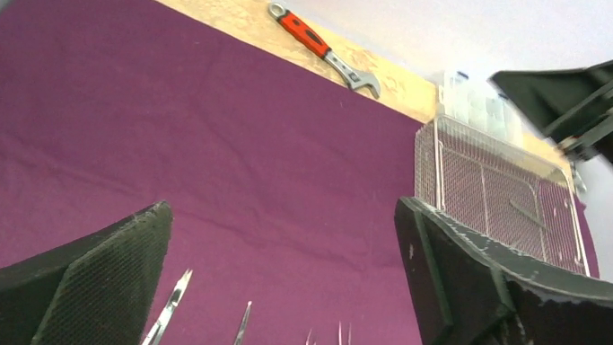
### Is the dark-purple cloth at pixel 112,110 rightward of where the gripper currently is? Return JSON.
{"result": false}

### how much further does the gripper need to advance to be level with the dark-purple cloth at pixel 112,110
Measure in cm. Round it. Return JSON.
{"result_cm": 28}

